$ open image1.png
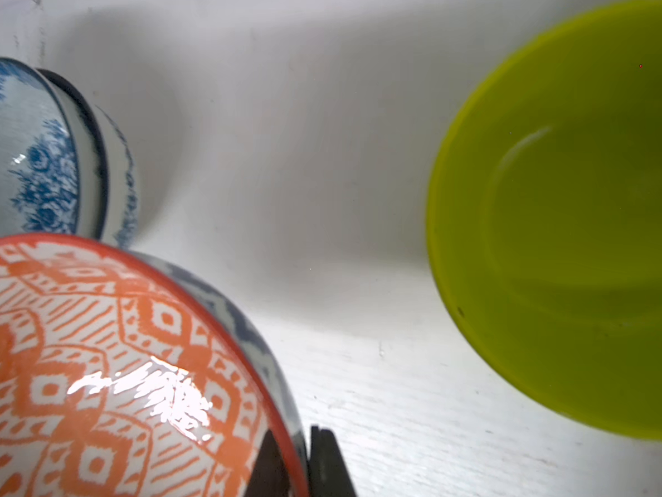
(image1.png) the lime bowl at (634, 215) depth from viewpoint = 5.7 in
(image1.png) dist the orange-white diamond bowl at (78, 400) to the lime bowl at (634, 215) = 8.1 in
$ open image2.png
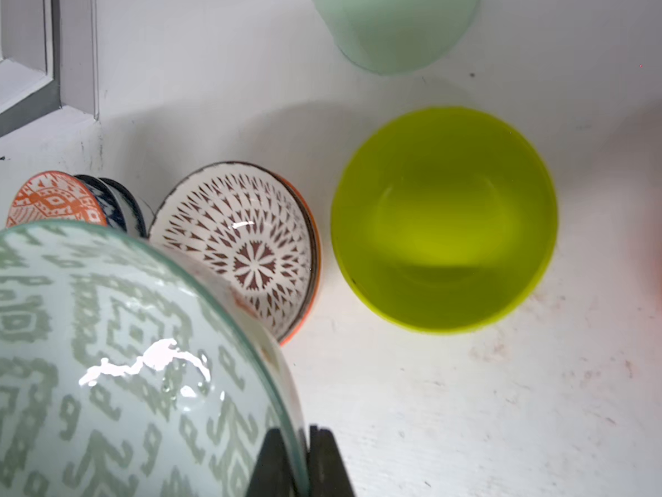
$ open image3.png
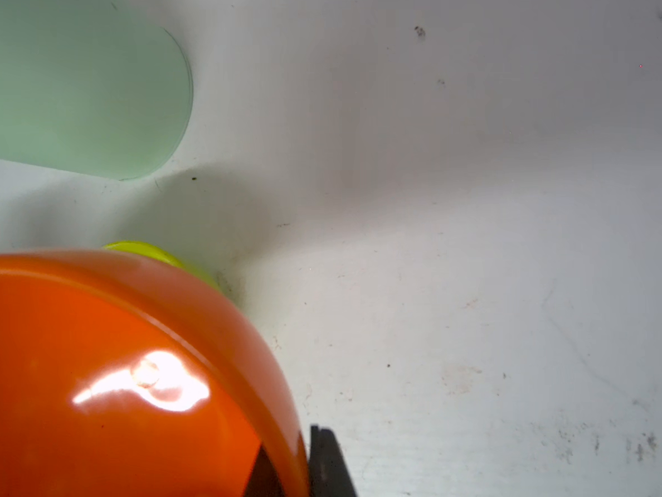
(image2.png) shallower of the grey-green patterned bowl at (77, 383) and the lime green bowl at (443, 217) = The grey-green patterned bowl
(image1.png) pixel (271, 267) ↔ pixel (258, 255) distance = 0.4 in
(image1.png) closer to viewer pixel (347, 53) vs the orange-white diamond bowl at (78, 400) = The orange-white diamond bowl at (78, 400)
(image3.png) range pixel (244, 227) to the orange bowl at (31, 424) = 5.7 in
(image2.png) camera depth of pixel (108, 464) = 4.8 in
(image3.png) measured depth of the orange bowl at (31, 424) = 4.0 in
